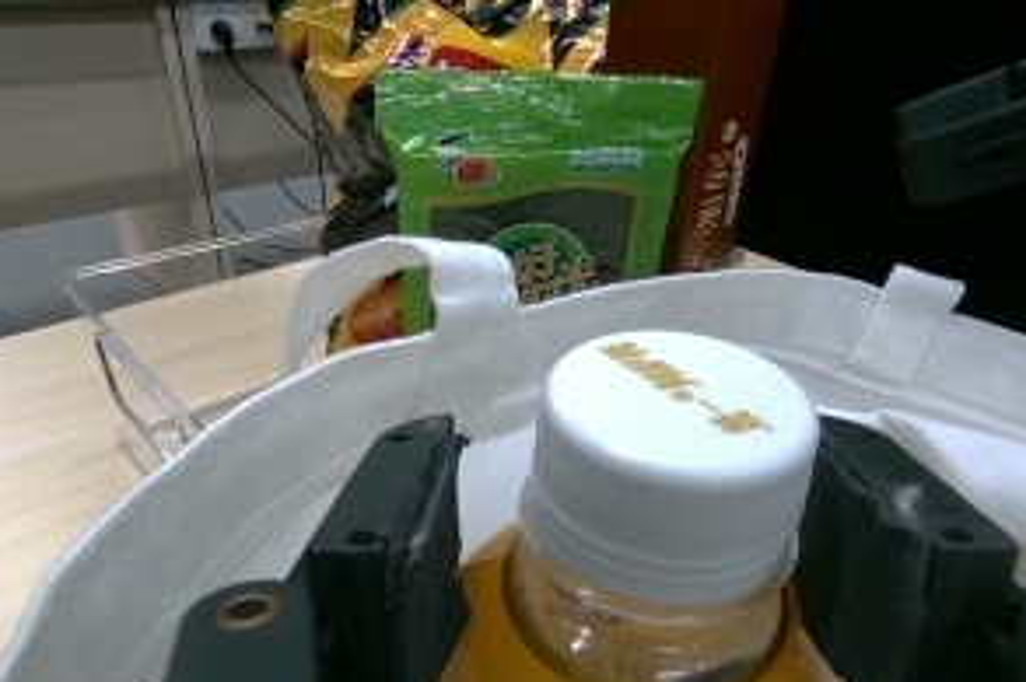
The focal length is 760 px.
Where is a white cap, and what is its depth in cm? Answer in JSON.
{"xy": [674, 438], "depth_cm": 6.7}
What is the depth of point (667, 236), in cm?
32.3
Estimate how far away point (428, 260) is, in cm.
14.8
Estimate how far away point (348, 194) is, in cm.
34.5
